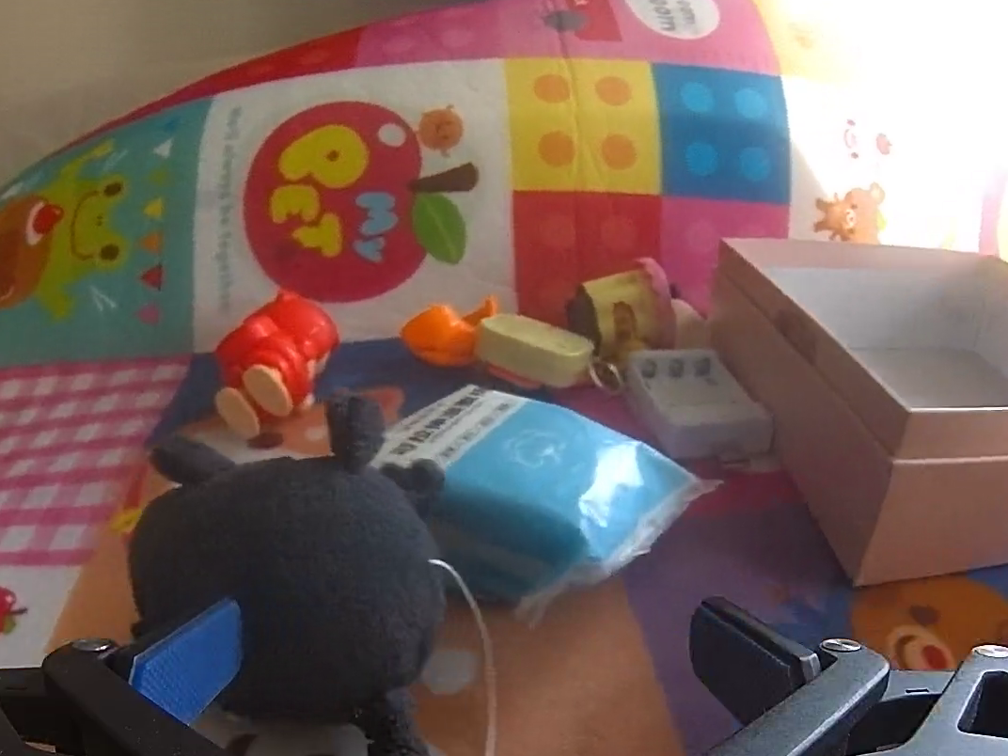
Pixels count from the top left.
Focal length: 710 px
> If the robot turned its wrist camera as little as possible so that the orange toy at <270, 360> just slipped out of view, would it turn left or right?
Right
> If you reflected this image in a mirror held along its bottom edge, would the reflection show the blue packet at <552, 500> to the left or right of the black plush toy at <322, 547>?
Right
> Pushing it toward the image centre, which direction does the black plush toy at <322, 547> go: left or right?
Right
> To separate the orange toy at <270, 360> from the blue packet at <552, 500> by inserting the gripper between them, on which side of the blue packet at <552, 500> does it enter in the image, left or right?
Left
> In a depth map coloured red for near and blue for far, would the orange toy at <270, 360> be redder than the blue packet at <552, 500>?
No
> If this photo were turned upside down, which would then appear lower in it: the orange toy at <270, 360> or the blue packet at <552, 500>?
The orange toy
